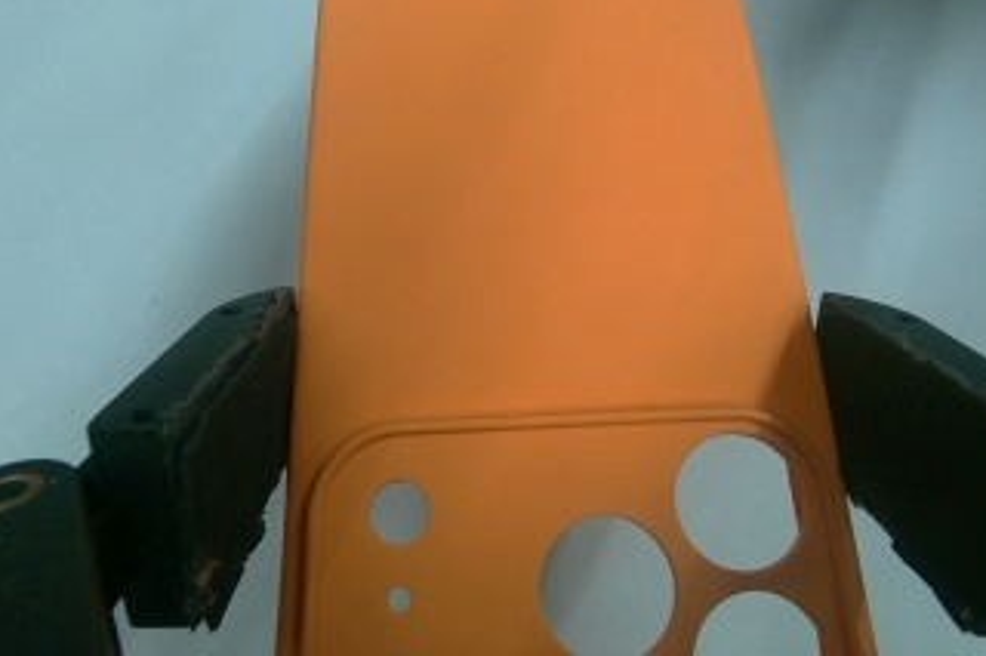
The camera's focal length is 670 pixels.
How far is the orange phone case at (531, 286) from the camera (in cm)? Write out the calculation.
True size ≈ 6.6 cm
Edge pixels: (300, 286), (802, 286)
Size in the image = 802 − 300 = 502 px
Distance = focal length × true size / size in the image = 670 × 6.6 / 502 = 8.8 cm
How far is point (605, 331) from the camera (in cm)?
8.6
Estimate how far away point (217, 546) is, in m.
0.068
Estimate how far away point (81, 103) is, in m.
0.197
